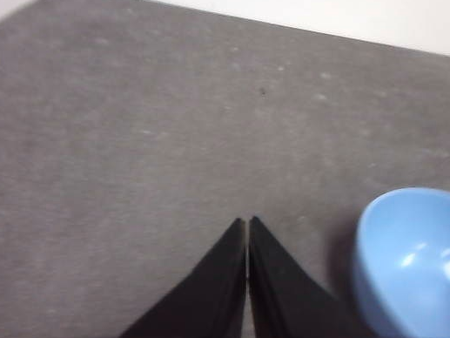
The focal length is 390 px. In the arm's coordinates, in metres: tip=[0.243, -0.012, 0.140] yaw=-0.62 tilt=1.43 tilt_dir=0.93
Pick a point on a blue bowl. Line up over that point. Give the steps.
Blue bowl: pixel (439, 267)
Going straight down, the gripper lands: below the image
Offset right in the image ≈ 0.156 m
Offset up in the image ≈ 0.107 m
Image right, in the arm's axes = (cos(yaw), sin(yaw)) = (cos(-0.62), sin(-0.62)) = (0.814, -0.581)
Image up, in the arm's axes = (-sin(yaw), cos(yaw)) = (0.581, 0.814)
Move = offset right × image right + offset up × image up = 0.156 × (0.814, -0.581) + 0.107 × (0.581, 0.814) = (0.189, -0.004) m
Goal = tip + move = (0.243, -0.012) + (0.189, -0.004) = (0.432, -0.016) m
Distance to move = √(0.189² + (-0.004)²) = 0.189 m
Lined up before moving (within 0.02 m)? 0.189 ≥ 0.02, so no
